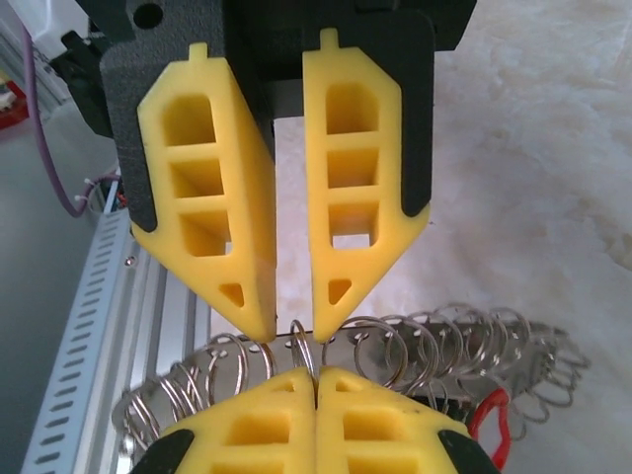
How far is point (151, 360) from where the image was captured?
0.278 m

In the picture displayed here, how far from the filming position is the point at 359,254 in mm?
83

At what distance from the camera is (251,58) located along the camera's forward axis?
0.329 feet

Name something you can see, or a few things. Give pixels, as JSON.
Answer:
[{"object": "keyring", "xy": [425, 341]}]

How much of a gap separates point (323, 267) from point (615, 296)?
0.219 meters

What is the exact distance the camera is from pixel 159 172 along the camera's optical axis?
0.082m

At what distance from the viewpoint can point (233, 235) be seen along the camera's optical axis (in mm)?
84

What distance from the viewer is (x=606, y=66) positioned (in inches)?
13.52

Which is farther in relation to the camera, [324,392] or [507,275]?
[507,275]

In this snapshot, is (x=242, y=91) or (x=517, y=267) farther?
(x=517, y=267)

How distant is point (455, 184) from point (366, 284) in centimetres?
24.9

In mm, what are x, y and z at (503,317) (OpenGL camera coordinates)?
(110, -45, -228)

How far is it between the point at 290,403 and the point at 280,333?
19.4 cm

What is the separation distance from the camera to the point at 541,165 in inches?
11.56

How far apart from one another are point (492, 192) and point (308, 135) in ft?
0.824

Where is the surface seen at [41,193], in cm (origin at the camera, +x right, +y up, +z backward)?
(-33.4, 5.9, -46.8)

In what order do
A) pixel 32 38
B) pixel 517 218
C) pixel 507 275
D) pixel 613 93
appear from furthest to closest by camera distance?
pixel 613 93 > pixel 32 38 > pixel 517 218 > pixel 507 275

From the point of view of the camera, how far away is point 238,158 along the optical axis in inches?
3.21
